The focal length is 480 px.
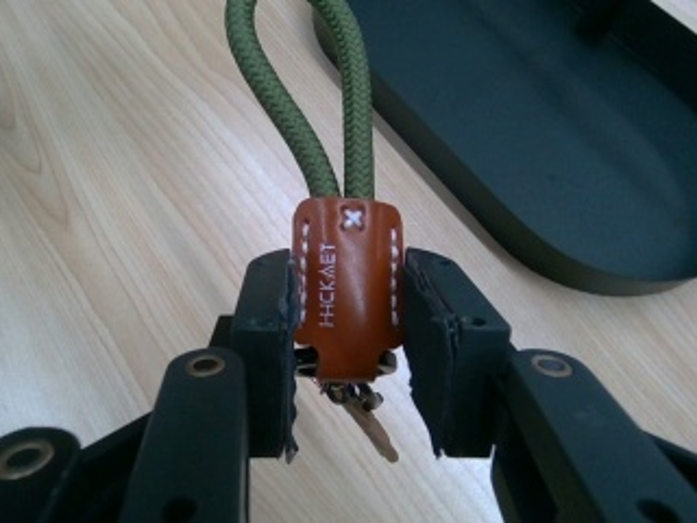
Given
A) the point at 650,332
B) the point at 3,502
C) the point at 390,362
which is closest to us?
the point at 3,502

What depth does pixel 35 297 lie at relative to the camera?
24.0 centimetres

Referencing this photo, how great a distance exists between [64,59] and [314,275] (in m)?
0.296

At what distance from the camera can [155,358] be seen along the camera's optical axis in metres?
0.232

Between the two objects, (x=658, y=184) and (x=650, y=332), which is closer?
(x=650, y=332)

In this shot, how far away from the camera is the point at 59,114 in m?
0.279

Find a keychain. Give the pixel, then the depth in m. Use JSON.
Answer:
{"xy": [345, 275], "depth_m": 0.098}

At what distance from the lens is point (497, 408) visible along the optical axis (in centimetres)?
7.7

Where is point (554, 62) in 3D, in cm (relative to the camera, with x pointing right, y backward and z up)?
(12.6, -30.2, 12.3)

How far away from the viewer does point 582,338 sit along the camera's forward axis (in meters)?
0.245

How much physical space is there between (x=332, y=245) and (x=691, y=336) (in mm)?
231

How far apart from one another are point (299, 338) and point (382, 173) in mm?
189

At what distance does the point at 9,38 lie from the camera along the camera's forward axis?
0.298m

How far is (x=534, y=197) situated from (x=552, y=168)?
0.022 meters

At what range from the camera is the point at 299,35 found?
1.000 feet

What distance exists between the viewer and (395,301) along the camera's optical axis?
102mm

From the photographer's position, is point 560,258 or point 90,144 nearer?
point 560,258

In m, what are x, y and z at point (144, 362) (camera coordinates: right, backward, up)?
(-0.103, -0.231, -0.051)
